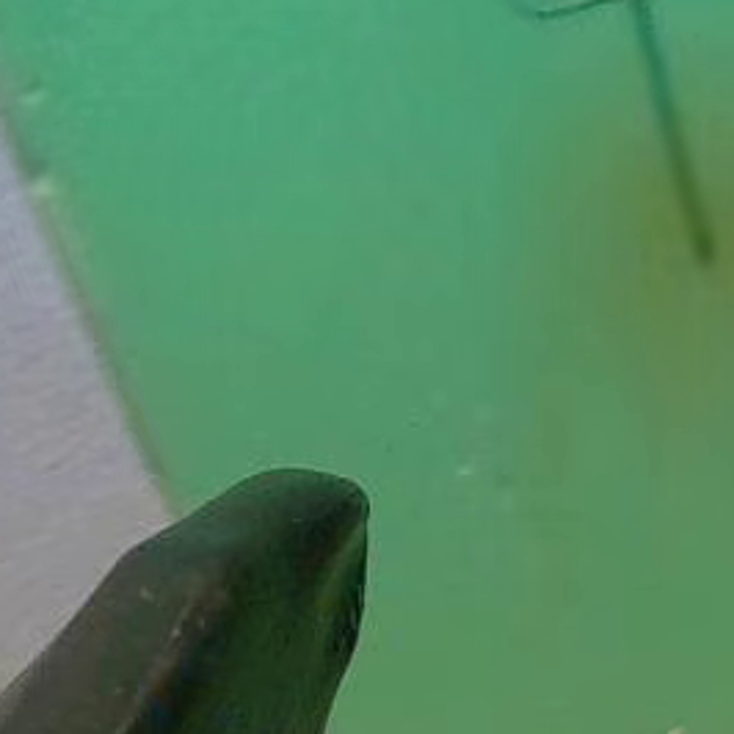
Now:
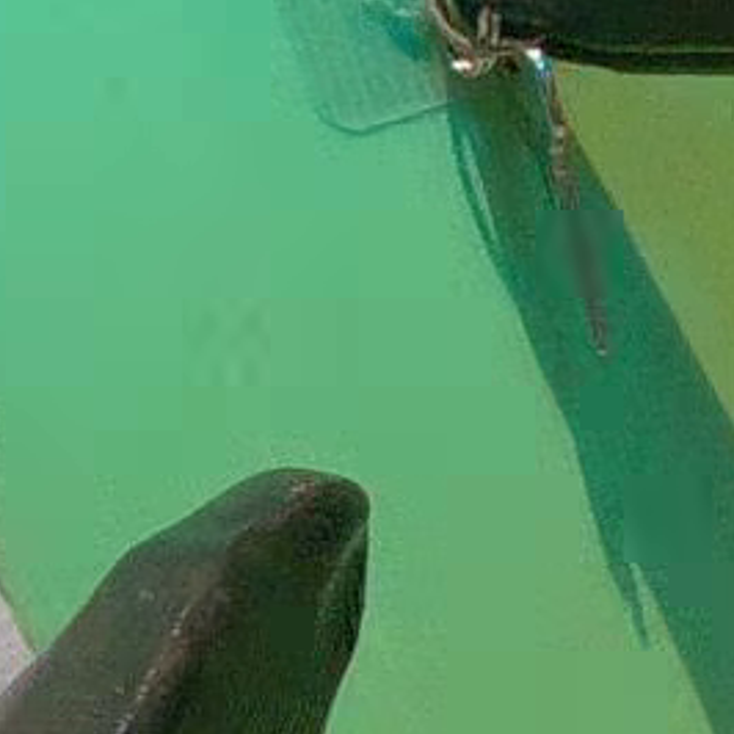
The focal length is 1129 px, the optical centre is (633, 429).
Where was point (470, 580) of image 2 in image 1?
[618, 504]
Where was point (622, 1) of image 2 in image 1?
moved
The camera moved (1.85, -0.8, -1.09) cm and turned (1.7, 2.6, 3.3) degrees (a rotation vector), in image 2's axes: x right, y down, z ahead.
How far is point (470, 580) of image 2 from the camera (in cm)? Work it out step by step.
In image 1: (618, 504)
Lens distortion: small
With the camera's turn undone = (618, 504) rotated by (-1.7, -2.6, -3.3) degrees = (572, 540)
Disparity in x = 572 - 470 = 102 px
Pixels from centre = 572 - 633 = -61 px
Depth = (focal length * move right - pixels from centre * move ahead) / disparity = (1129 * 1.85 - (-61) * (-1.09)) / 102 = (2088.65 - 66.49) / 102 = 2022.16 / 102 = 19.8 cm
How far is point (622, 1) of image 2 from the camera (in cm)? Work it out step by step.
In image 1: it moved, so can't triangulate
Depth by eye: about 15.6 cm
